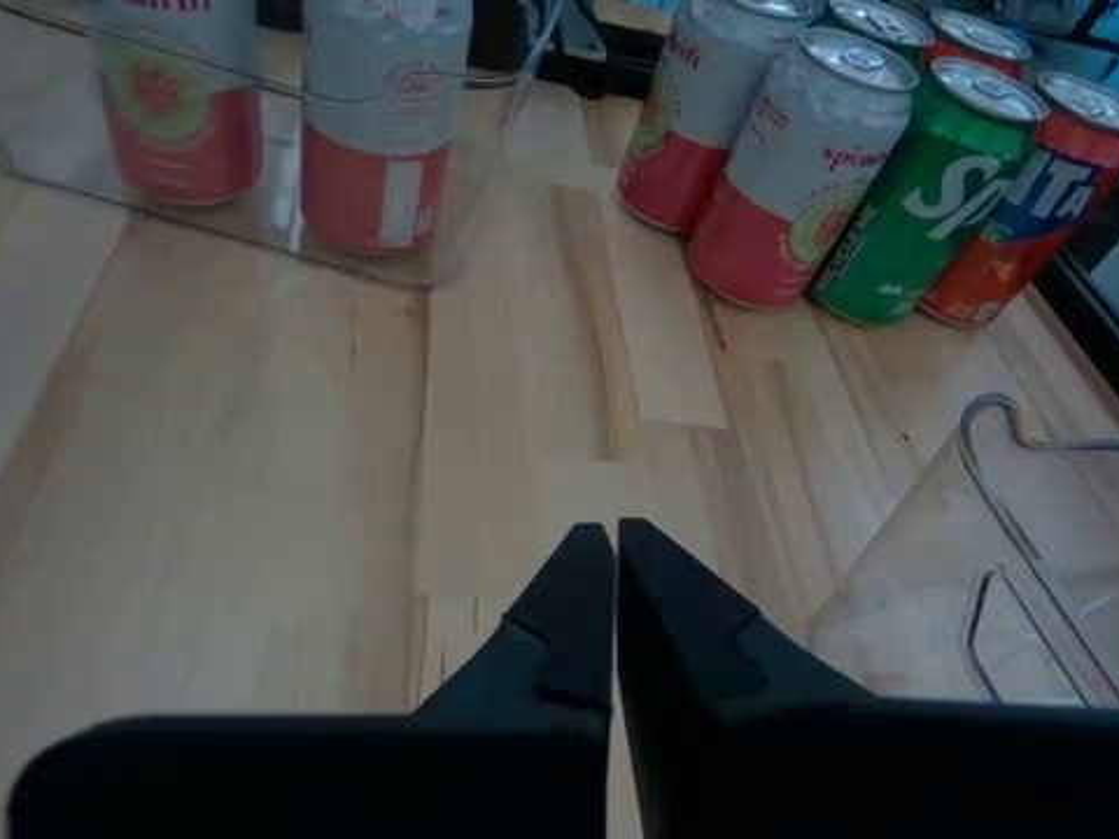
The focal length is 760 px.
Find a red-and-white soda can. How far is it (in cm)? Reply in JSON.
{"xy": [831, 113], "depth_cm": 31.6}
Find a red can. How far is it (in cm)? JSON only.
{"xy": [178, 103], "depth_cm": 30.4}
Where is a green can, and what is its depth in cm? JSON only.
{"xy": [966, 147], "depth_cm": 33.0}
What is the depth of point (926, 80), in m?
0.339
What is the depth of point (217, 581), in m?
0.241
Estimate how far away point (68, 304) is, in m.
0.302
